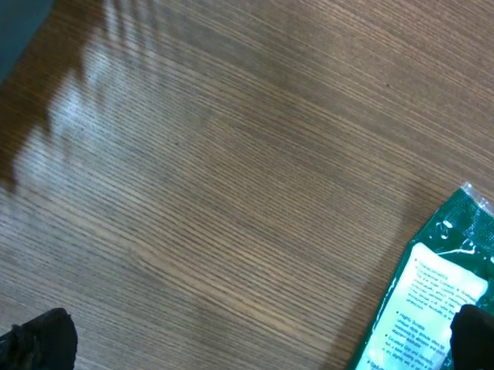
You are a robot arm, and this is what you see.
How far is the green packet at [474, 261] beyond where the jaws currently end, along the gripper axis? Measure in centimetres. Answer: 11.5 cm
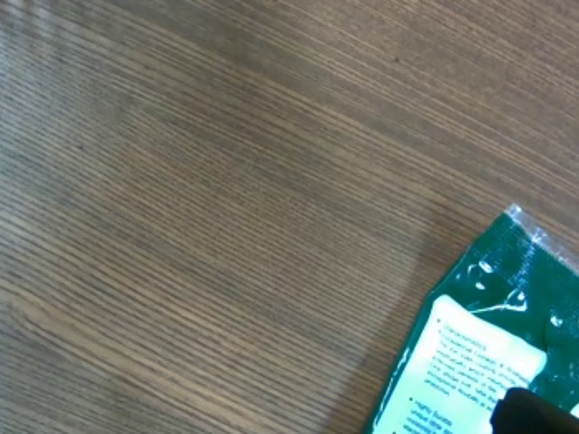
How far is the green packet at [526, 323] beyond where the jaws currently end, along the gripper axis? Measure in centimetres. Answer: 11.8 cm
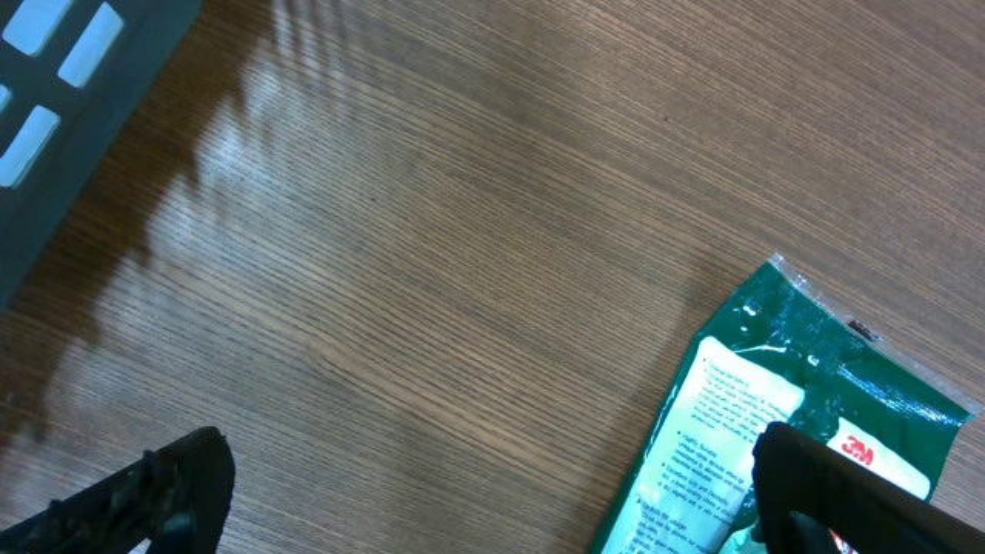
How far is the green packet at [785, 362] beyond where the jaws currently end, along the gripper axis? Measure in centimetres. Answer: 11.5 cm
